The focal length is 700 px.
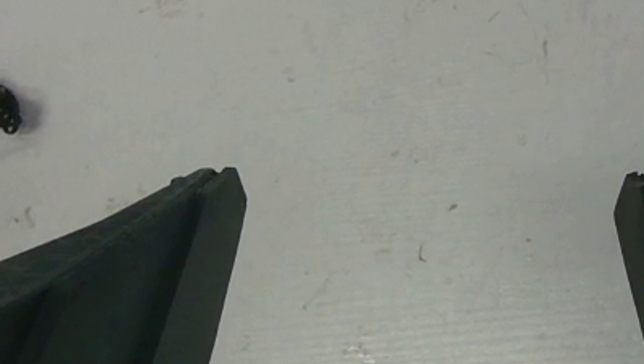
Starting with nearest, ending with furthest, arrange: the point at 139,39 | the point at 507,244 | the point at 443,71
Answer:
the point at 507,244 < the point at 443,71 < the point at 139,39

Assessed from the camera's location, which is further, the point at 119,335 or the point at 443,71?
the point at 443,71

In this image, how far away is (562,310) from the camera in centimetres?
32.0

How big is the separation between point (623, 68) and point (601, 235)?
0.301ft

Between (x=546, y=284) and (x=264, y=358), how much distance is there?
5.75 inches

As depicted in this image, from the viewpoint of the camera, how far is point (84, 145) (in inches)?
18.61

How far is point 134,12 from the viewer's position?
501mm

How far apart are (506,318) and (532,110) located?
0.109m

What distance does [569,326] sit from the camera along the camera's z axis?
1.039ft

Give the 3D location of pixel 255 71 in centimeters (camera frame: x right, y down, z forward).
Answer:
(-4.0, -6.9, 44.1)

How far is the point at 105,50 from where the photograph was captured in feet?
1.634

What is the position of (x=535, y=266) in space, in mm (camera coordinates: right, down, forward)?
(103, 41, 332)

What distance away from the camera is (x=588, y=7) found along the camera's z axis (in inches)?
14.40

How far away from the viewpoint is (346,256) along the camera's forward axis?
37.4 cm

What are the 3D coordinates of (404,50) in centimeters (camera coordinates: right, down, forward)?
(4.9, -7.7, 40.3)

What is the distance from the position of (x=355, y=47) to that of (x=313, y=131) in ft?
0.189

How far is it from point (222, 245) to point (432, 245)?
22.3 cm

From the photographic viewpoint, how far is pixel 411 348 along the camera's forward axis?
1.127ft

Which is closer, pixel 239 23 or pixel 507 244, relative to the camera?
pixel 507 244

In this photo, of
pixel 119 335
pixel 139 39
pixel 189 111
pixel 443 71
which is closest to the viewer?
pixel 119 335

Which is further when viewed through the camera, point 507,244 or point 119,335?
point 507,244

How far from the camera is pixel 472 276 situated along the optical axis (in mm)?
343
